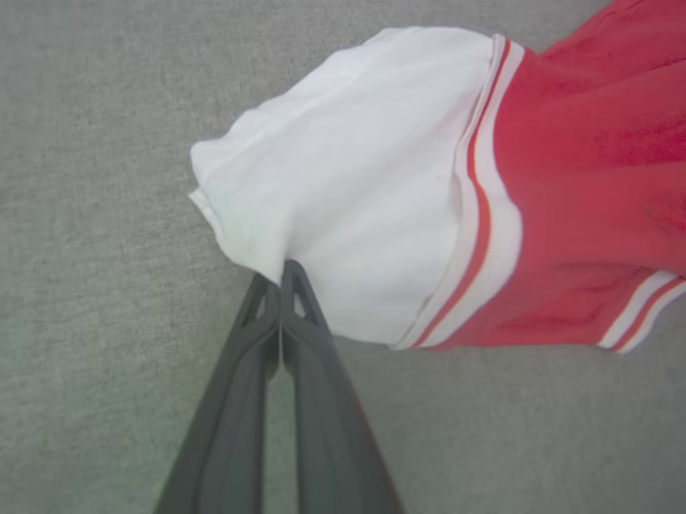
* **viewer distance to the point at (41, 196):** 11.7 centimetres.
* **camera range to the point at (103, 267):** 11.6 centimetres.
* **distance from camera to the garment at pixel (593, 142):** 16.0 centimetres.
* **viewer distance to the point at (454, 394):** 13.8 centimetres.
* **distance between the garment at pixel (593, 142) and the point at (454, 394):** 12.3 centimetres.
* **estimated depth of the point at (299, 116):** 13.0 centimetres.
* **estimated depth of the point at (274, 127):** 12.8 centimetres.
